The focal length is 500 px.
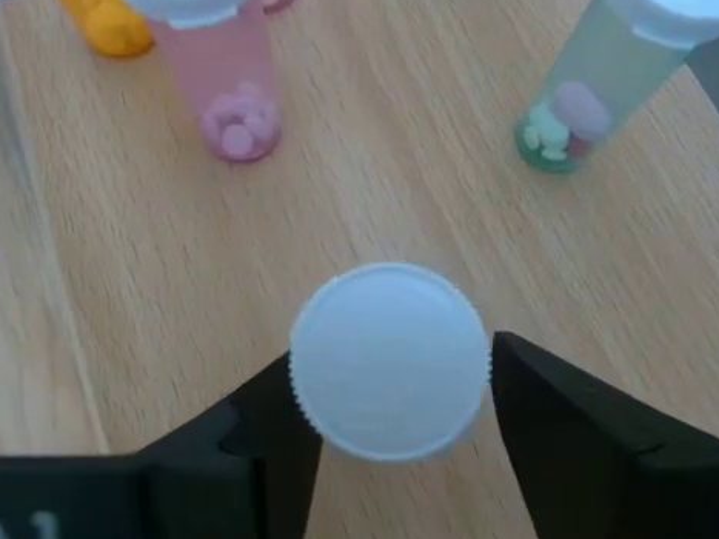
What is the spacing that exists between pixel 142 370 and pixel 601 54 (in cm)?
12.8

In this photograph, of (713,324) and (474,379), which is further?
(713,324)

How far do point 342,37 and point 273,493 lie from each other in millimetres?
129

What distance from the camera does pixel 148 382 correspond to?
0.121 meters

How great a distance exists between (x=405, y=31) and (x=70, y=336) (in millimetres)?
230

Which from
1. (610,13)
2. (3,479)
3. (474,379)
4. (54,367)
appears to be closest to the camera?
(3,479)

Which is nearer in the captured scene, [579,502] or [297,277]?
[579,502]

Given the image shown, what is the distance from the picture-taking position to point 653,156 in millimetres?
141

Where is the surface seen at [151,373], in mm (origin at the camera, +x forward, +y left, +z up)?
(122, 51, -25)

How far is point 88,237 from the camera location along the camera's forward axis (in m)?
0.130

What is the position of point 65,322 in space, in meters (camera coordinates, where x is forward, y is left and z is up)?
(0.266, 0.157, -0.028)

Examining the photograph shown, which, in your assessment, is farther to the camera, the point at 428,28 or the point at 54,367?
the point at 54,367

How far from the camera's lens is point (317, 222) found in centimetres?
13.3

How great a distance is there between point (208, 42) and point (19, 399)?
0.800 ft

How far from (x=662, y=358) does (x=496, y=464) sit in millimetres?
51

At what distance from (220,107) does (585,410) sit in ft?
0.329

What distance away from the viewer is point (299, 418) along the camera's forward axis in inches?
2.96

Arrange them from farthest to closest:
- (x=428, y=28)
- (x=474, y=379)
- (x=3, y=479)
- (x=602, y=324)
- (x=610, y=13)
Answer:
(x=428, y=28) > (x=602, y=324) > (x=610, y=13) > (x=474, y=379) > (x=3, y=479)

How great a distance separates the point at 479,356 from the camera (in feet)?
0.214

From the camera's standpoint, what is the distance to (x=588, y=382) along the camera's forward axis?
0.079 metres

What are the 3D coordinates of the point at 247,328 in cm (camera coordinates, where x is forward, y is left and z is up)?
(12.5, 2.8, -1.5)

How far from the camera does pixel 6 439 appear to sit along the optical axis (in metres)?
0.249

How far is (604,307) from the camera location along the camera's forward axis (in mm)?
128
